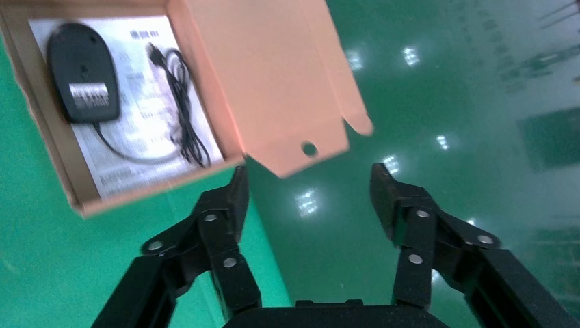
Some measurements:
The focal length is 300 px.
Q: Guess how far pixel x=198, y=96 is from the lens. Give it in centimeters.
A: 41.0 centimeters.
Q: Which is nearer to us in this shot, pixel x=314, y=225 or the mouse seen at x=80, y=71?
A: The mouse seen at x=80, y=71.
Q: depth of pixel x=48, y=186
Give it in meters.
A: 0.294 meters.
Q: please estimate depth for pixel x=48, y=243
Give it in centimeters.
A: 28.5 centimeters.
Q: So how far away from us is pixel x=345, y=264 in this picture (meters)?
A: 0.504 meters.
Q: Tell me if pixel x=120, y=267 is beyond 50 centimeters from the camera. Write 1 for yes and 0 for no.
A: 0
